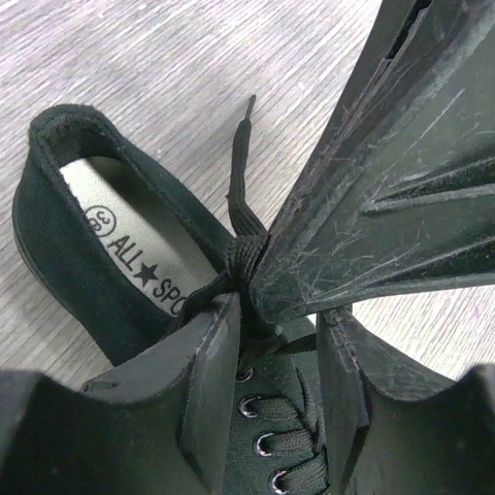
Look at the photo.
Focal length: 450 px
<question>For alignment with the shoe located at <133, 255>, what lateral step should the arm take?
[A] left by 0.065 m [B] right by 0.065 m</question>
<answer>A</answer>
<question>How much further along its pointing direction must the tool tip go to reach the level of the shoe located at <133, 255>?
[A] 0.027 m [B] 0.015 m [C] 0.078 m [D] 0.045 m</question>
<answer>D</answer>
